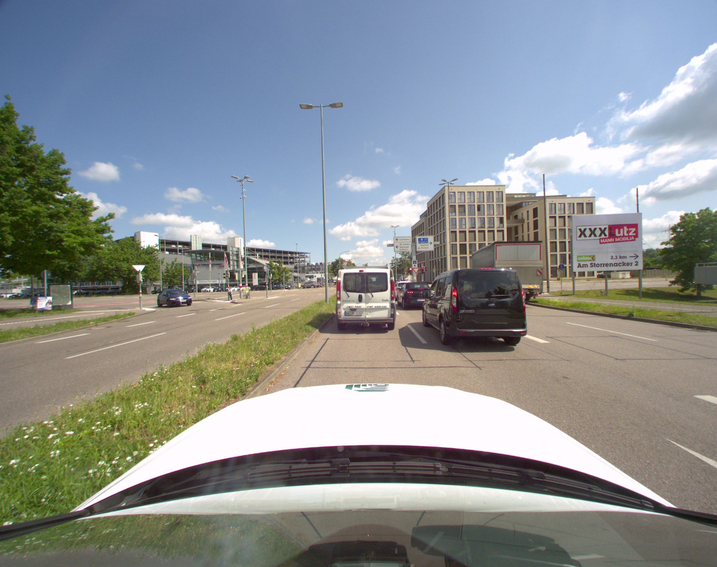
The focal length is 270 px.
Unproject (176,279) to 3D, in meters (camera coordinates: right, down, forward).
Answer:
(-40.56, -0.54, 58.19)

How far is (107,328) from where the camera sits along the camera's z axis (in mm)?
11569

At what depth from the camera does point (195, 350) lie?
6.20 metres

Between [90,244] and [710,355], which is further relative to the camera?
[90,244]

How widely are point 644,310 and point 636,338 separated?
5.28 m

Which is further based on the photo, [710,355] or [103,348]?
[103,348]

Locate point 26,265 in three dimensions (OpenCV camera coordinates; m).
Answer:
(-26.06, -1.24, 20.77)

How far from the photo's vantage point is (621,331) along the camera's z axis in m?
7.81

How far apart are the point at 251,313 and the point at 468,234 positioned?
228 feet

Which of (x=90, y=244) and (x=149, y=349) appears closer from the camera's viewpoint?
(x=149, y=349)

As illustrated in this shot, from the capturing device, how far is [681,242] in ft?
85.4

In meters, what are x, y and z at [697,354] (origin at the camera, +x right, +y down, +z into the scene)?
(6.67, 1.43, 5.36)

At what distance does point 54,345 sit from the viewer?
786cm

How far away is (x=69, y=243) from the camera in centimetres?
2048

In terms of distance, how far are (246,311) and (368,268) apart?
1052cm

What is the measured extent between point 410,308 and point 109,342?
12.4 m

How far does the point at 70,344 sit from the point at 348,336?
27.4ft

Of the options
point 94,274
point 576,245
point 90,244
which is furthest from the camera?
point 94,274

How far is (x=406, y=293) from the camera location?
575 inches

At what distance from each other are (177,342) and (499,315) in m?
8.29

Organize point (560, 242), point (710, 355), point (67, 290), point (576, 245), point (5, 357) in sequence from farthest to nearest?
point (560, 242), point (67, 290), point (576, 245), point (5, 357), point (710, 355)

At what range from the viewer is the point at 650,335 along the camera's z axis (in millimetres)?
7152

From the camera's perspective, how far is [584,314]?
38.7 ft
